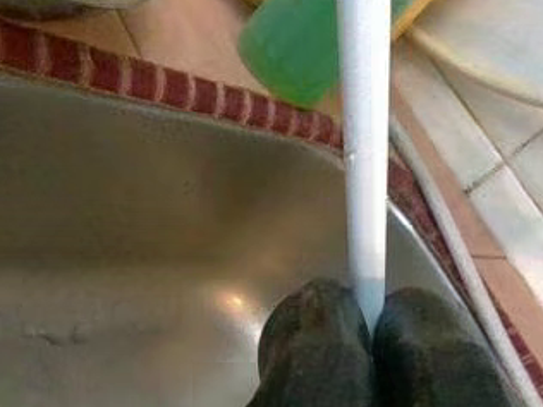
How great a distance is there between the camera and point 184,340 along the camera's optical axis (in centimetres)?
43.4

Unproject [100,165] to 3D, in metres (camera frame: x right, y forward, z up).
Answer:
(-0.080, 0.330, 0.017)

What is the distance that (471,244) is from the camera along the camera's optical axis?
439 mm

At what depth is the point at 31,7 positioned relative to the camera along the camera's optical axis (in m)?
0.258

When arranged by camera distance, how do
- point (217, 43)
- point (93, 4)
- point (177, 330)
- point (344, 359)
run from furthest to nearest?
point (177, 330)
point (217, 43)
point (93, 4)
point (344, 359)

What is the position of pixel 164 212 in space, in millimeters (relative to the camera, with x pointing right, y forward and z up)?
(-59, 385, -5)

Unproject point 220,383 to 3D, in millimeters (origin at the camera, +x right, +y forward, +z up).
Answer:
(-32, 431, -115)

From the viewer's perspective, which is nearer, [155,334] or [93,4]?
[93,4]

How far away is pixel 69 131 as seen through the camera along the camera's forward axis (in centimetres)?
30.2

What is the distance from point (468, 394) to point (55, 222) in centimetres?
30.6

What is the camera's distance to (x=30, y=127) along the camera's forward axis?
288mm

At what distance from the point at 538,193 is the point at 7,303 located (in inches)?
13.32

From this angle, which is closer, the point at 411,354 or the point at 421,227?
the point at 411,354

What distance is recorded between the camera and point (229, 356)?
1.460ft

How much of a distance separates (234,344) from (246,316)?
20 millimetres

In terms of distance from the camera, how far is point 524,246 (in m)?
0.461

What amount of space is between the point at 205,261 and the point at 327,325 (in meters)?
0.355

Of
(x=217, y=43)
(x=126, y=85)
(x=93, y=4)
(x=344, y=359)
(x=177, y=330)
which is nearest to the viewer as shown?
(x=344, y=359)

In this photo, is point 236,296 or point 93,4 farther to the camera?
point 236,296

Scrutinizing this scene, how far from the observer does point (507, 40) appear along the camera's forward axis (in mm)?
482

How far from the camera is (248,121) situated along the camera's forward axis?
36.7 centimetres

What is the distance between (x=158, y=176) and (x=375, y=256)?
0.279 meters

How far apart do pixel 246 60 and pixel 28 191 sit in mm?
136
